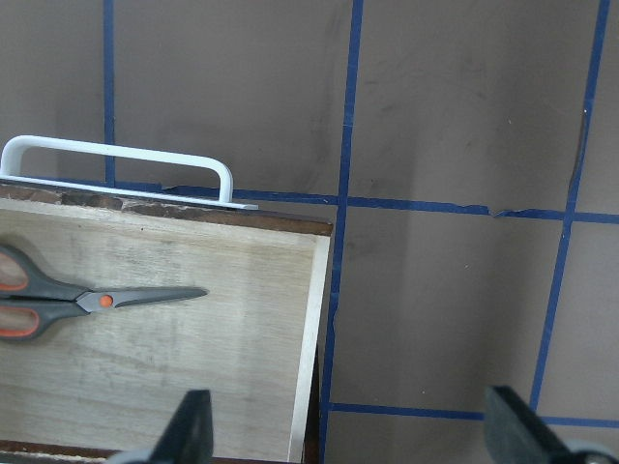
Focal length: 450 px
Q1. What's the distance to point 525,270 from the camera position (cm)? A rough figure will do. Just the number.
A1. 48

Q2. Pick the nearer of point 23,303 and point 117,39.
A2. point 23,303

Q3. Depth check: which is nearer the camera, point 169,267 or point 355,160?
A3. point 169,267

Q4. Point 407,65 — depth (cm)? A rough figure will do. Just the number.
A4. 44

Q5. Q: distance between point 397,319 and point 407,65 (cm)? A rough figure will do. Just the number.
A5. 27

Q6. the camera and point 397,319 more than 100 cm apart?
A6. No

